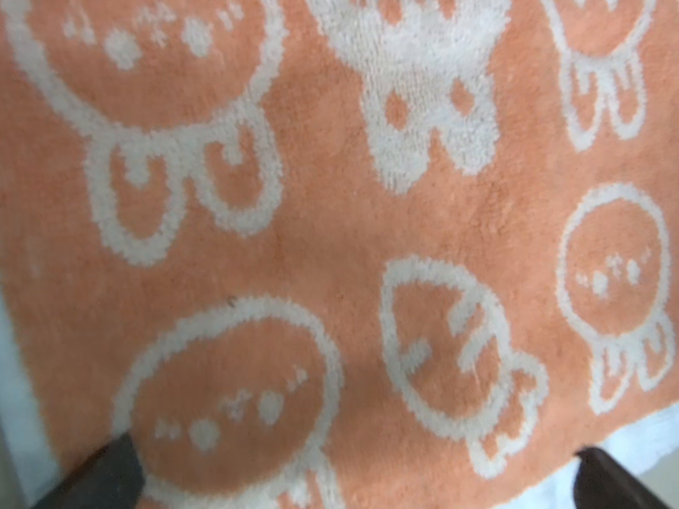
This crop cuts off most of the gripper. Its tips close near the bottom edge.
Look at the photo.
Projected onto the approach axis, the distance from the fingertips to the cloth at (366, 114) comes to 4.8 cm.
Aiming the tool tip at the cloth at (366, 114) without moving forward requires 0.4 cm to the right and 5.9 cm up.
